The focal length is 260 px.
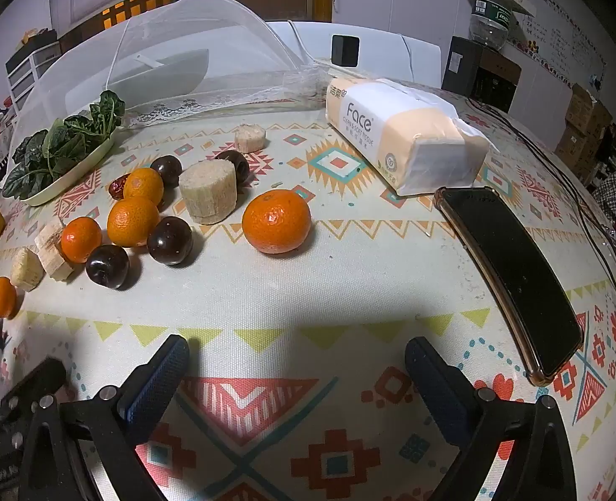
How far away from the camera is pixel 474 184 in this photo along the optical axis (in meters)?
0.211

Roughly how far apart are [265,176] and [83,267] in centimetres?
15.9

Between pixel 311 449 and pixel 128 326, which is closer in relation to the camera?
pixel 311 449

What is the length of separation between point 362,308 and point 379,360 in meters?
0.029

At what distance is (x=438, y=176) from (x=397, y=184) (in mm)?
37

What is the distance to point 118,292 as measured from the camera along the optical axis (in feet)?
0.412

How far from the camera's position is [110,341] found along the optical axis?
10.5 cm

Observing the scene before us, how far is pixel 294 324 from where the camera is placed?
12.1cm

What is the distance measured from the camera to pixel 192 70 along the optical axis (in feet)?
0.846

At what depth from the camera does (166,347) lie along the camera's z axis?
89 mm

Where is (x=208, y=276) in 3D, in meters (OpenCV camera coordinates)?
(-0.055, 0.014, 0.136)

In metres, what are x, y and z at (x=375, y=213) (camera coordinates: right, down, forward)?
(0.047, -0.025, 0.172)

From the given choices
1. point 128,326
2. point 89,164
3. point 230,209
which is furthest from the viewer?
point 89,164

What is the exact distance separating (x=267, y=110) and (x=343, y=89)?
11.7 centimetres

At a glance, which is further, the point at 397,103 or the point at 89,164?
the point at 89,164

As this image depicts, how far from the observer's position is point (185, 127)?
26.5 centimetres

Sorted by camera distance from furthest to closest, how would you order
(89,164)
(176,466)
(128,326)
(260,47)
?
(260,47)
(89,164)
(128,326)
(176,466)

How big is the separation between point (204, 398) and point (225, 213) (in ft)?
0.365

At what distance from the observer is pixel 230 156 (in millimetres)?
169

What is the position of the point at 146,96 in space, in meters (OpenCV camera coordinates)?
(-0.216, -0.215, 0.256)

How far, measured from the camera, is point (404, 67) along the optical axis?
24.98 inches

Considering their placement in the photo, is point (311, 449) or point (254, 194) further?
point (254, 194)
